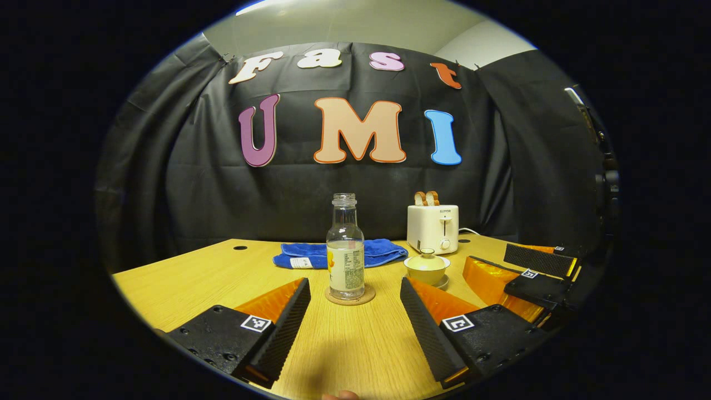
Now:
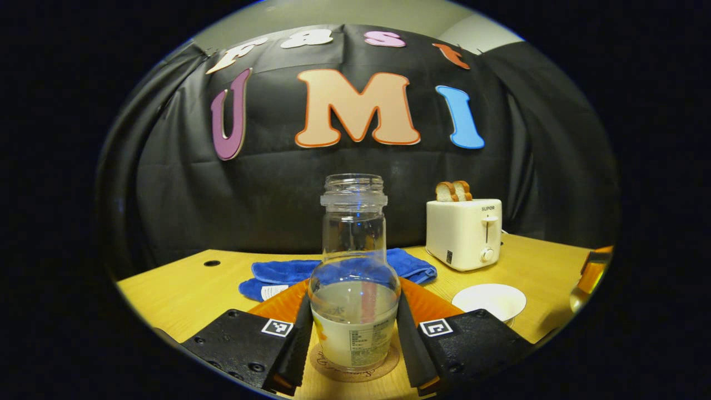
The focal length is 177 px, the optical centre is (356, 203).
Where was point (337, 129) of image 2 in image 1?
[344, 150]
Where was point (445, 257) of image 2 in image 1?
[416, 245]
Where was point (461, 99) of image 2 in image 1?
[446, 122]
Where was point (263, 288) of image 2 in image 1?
[291, 259]
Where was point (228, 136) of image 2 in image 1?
[258, 148]
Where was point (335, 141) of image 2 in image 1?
[342, 159]
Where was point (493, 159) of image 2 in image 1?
[468, 173]
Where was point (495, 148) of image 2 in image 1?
[470, 164]
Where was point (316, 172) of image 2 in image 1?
[327, 181]
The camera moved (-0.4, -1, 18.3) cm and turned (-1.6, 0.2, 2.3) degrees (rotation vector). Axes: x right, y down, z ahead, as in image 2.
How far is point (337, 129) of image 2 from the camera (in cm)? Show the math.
Match in image 1: (344, 150)
Lens distortion: too large to triangulate
Depth ≈ 47.3 cm
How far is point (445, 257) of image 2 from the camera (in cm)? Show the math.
Match in image 1: (416, 245)
Lens distortion: too large to triangulate
Depth ≈ 35.0 cm
